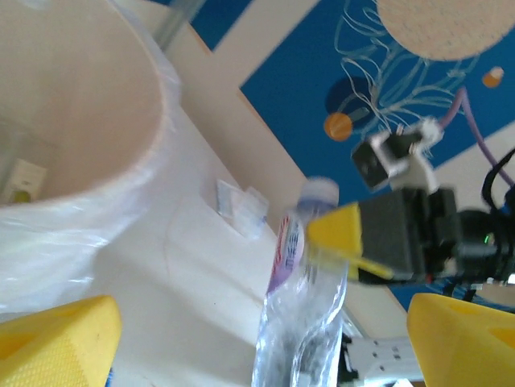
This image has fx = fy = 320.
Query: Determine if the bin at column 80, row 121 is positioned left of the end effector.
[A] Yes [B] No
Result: A
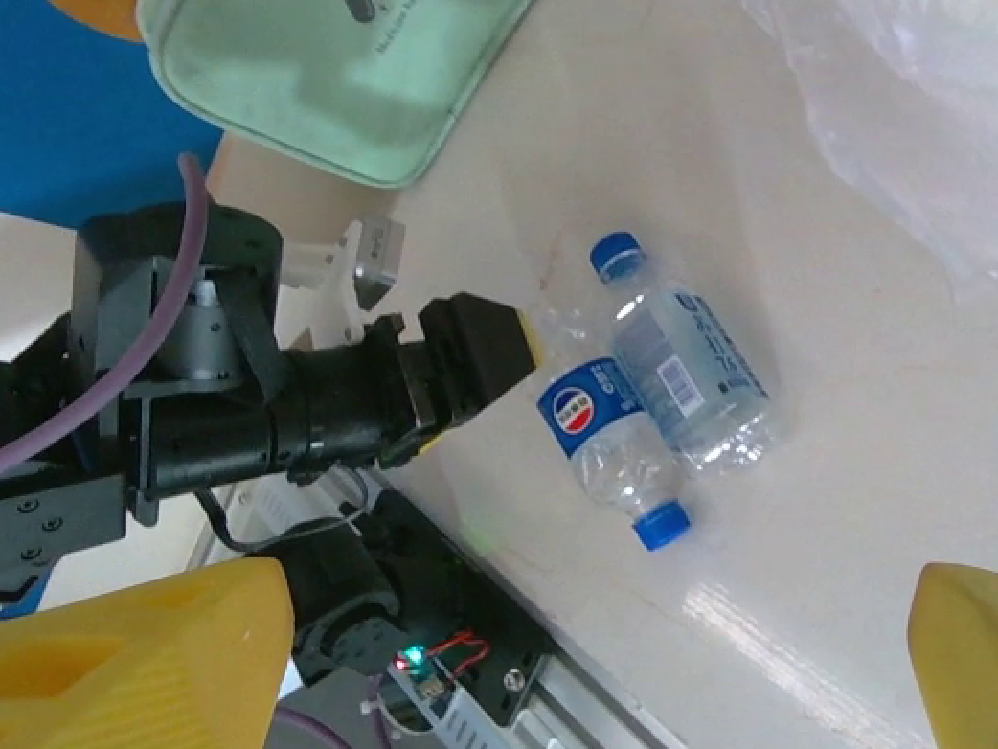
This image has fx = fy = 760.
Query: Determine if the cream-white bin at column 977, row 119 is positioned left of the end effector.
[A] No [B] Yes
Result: A
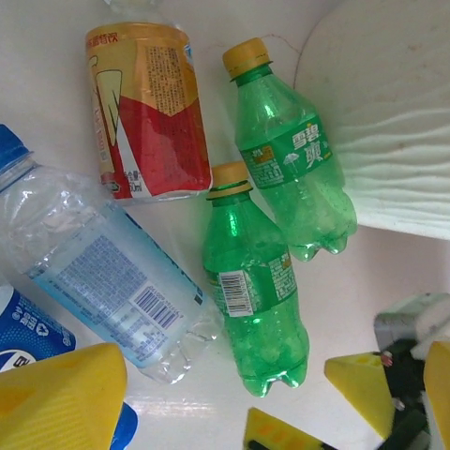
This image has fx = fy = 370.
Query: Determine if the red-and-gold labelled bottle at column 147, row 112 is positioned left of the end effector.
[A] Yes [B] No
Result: A
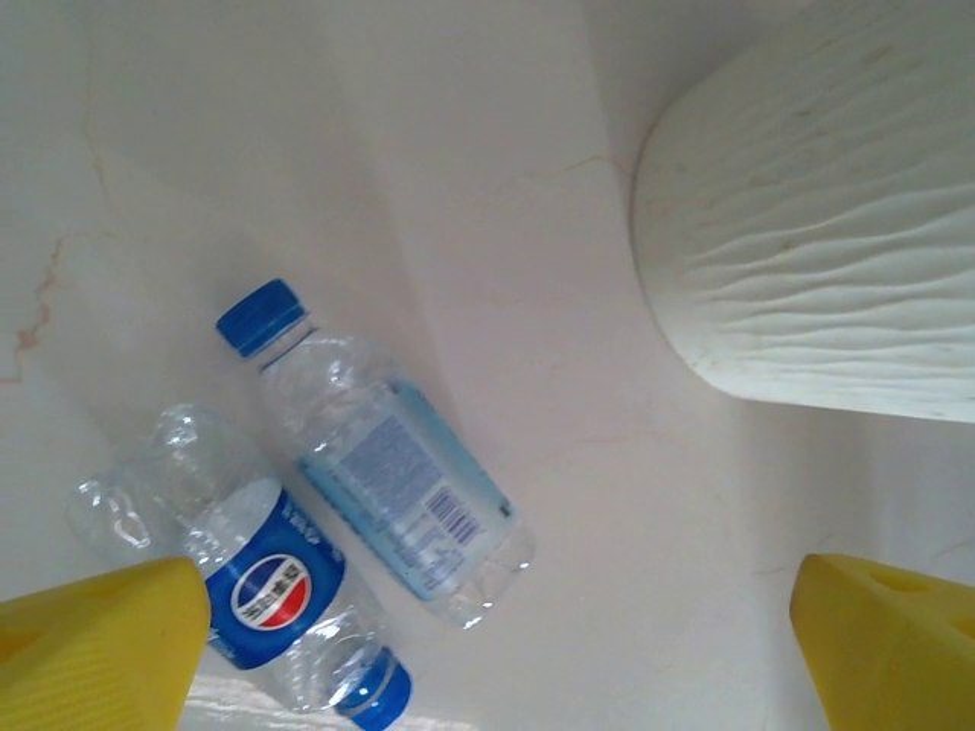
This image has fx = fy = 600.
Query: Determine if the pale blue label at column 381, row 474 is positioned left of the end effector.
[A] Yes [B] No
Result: A
